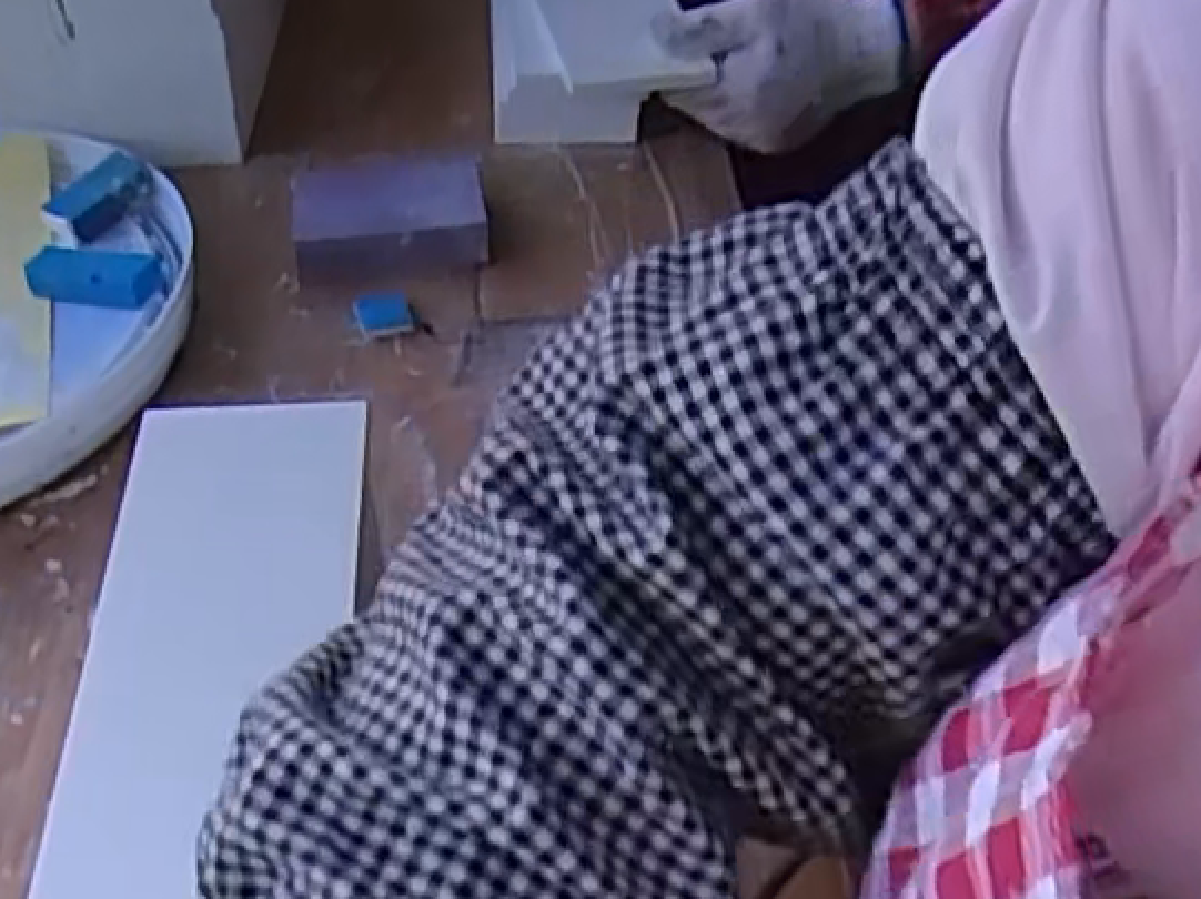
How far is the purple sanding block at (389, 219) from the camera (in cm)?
72.7
